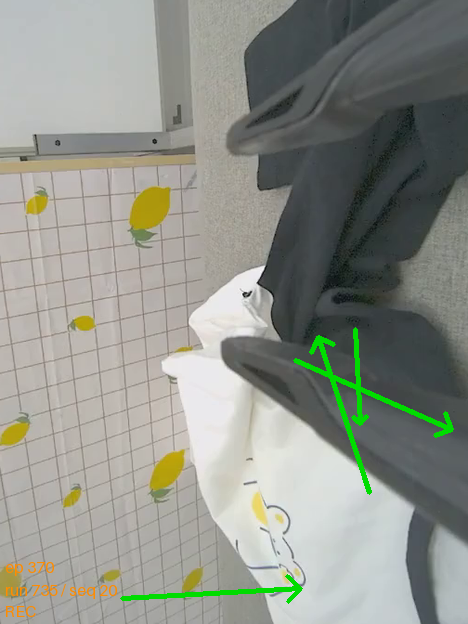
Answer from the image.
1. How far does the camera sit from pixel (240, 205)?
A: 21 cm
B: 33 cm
B: 33 cm
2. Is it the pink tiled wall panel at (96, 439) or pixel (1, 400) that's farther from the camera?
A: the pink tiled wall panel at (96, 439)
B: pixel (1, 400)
A: the pink tiled wall panel at (96, 439)
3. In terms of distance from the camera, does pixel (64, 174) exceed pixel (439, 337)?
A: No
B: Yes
B: Yes
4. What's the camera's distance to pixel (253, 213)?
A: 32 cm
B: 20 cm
A: 32 cm
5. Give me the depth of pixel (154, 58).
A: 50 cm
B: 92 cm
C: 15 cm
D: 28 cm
B: 92 cm
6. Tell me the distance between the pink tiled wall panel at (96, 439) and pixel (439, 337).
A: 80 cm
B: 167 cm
A: 80 cm
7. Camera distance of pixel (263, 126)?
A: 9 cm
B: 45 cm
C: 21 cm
A: 9 cm
